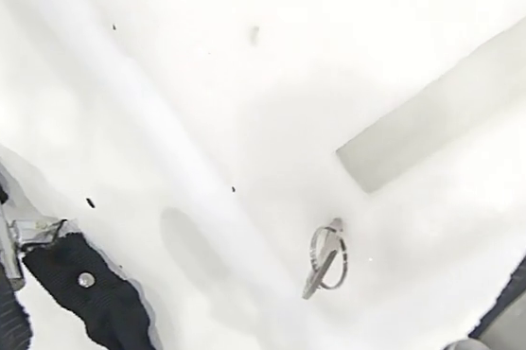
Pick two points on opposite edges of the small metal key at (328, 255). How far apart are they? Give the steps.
True size ≈ 3.3 cm
Endpoints: (323, 288), (334, 218)
Apparent size = √((334 - 323)² + (288 - 218)²) = 71 px
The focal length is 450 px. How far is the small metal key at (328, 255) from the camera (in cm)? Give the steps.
Depth = focal length · true size / apparent size = 450 · 3.3 / 71 = 20.9 cm
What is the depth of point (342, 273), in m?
0.204
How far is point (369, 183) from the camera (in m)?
0.190
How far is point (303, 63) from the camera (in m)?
0.151
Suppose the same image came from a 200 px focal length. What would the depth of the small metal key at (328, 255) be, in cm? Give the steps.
Depth = focal length · true size / apparent size = 200 · 3.3 / 71 = 9.3 cm
